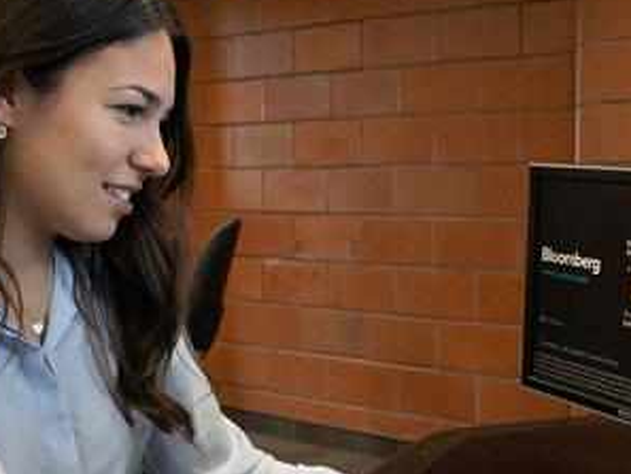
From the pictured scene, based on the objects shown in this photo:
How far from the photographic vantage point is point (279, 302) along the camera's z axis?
4013 millimetres

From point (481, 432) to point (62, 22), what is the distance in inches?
31.3

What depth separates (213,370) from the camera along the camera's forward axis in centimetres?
426

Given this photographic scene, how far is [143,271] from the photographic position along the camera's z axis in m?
1.31

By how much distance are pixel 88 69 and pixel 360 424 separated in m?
2.79

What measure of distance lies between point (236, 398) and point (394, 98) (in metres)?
1.36

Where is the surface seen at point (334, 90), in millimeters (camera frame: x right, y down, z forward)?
(67, -504, 3766)

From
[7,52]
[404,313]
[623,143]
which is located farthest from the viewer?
[404,313]

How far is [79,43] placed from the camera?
1.11 metres

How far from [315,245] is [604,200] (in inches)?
99.2

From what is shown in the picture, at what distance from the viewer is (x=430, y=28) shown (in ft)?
11.4

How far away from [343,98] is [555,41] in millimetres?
851

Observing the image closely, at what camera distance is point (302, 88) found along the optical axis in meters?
3.87

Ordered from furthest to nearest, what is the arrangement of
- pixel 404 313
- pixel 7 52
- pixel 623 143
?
pixel 404 313
pixel 623 143
pixel 7 52

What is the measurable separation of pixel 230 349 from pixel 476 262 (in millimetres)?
1223

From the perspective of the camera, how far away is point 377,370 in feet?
12.1

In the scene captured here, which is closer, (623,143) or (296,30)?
(623,143)

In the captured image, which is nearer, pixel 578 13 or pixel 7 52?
pixel 7 52

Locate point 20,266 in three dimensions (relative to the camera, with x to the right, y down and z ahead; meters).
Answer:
(-0.33, 0.03, 1.22)

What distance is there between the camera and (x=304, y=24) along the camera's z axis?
3840mm

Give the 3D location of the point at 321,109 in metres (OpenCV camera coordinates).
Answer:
(0.02, -0.44, 3.81)

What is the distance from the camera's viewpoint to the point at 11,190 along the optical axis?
117 cm

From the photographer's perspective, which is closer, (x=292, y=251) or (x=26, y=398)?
(x=26, y=398)
